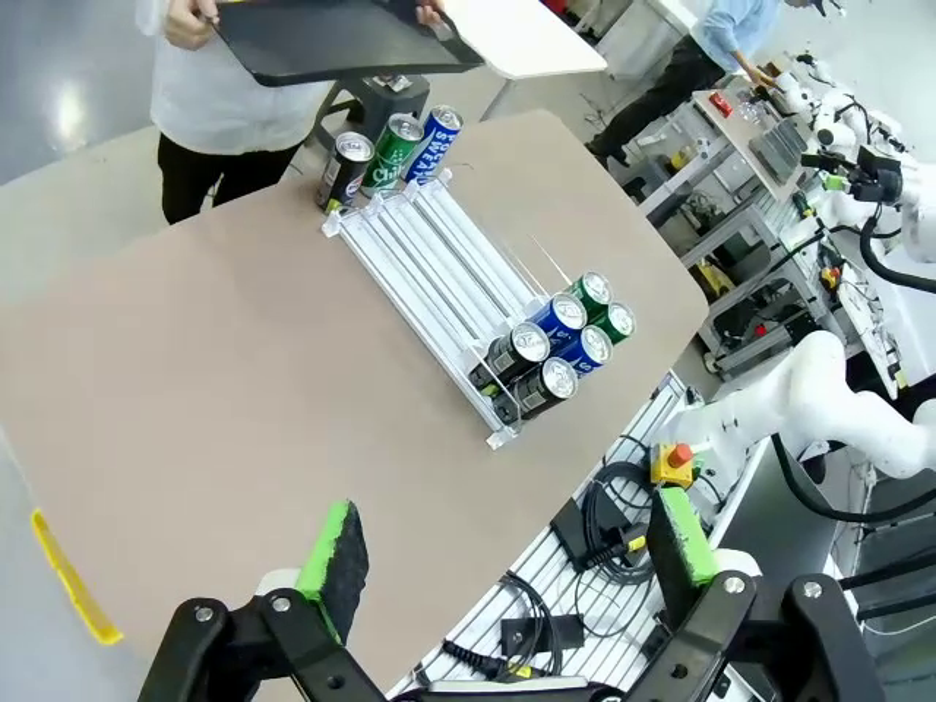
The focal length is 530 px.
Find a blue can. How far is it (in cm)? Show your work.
Position in the image: (563, 315)
Edge pixels: (548, 302), (575, 337)
Size in the image = √((575 - 548)² + (337 - 302)²) = 44 px
Actual size ≈ 5.5 cm
Distance = focal length × actual size / size in the image = 530 × 5.5 / 44 = 66.2 cm
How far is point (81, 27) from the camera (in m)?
1.60
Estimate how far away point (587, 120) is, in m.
3.05
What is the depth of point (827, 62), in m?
2.72
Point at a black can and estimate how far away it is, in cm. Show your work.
Position in the image: (518, 350)
Edge pixels: (496, 341), (520, 374)
Size in the image = √((520 - 496)² + (374 - 341)²) = 41 px
Actual size ≈ 5.0 cm
Distance = focal length × actual size / size in the image = 530 × 5.0 / 41 = 64.6 cm
